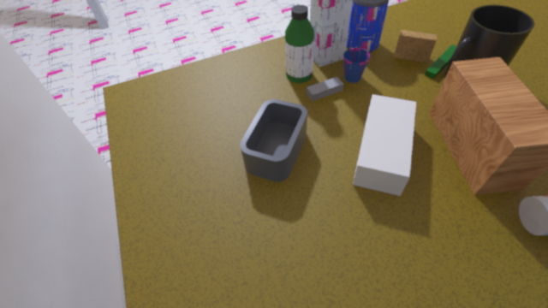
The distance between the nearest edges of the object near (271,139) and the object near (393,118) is 9.4 centimeters.
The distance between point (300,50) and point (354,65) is 10.6 centimeters.
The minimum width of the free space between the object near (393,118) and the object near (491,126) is 4.5 centimeters.
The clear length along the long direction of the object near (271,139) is 10.7 centimeters.
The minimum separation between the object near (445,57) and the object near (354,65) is 12.3 centimeters.
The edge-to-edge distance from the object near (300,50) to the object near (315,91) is 3.2 centimeters.
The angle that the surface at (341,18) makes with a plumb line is 0°.
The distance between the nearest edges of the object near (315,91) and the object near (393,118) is 7.9 centimeters.
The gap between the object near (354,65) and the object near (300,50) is 5.7 centimeters.
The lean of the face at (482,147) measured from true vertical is 0°.
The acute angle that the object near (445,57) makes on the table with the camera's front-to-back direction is 47°.
